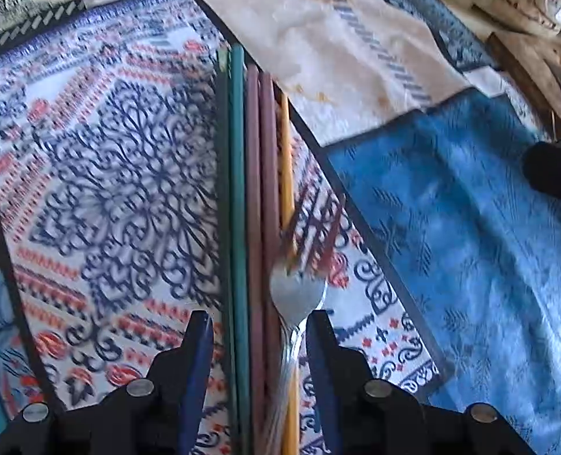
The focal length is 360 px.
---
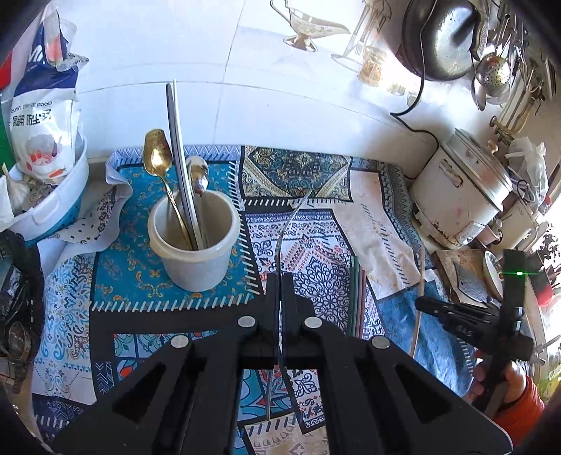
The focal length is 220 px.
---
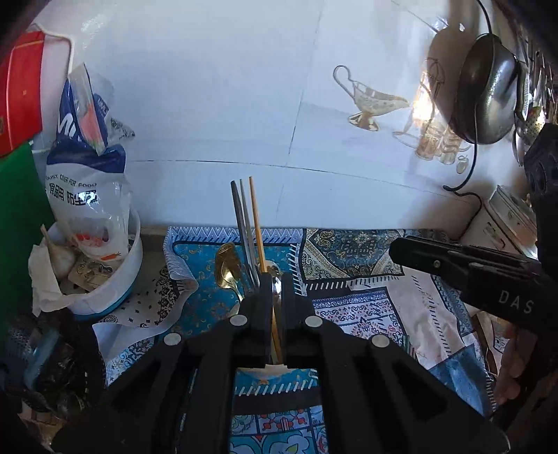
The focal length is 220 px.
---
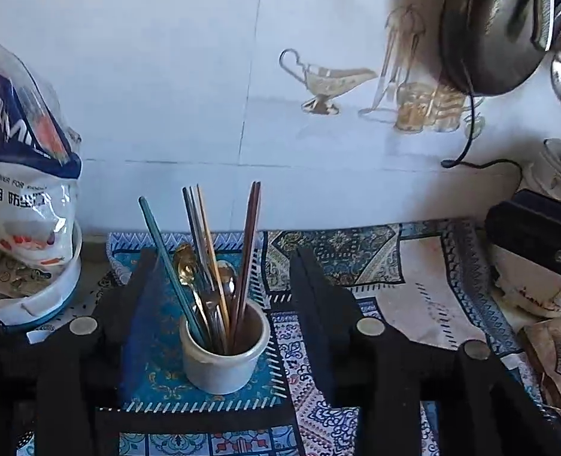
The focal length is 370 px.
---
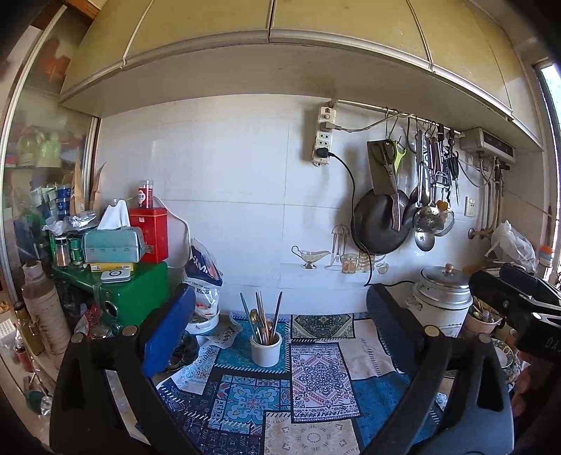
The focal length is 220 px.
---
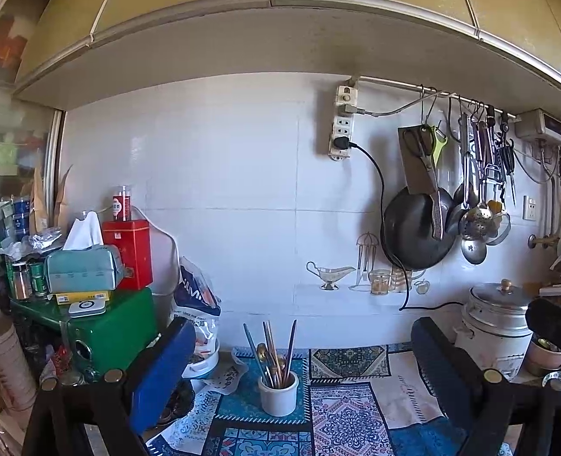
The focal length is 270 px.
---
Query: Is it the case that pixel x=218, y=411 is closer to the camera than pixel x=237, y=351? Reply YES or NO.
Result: YES
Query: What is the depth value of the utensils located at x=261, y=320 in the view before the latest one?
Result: 61.6cm
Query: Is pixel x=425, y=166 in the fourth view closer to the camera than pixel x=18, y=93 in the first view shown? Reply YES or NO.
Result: NO
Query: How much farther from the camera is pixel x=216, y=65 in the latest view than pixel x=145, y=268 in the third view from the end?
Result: 48.4cm
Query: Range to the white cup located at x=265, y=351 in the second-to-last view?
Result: 53.5cm
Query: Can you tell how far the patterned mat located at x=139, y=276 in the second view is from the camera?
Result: 22.7cm
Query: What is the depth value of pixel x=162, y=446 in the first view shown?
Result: 5.9cm
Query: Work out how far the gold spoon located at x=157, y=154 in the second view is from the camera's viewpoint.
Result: 17.6cm
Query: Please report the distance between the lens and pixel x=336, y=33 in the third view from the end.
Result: 39.6cm
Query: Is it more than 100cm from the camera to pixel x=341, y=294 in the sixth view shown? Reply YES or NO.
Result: NO
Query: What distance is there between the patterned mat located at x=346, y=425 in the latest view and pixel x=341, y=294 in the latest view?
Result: 36.2cm
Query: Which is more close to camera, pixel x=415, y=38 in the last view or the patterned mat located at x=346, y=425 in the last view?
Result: Pixel x=415, y=38 in the last view
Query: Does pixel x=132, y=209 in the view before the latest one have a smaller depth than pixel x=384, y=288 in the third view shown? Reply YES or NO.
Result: NO
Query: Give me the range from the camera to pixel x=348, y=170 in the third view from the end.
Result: 53.0cm
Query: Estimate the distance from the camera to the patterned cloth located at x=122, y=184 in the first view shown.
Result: 16.5cm
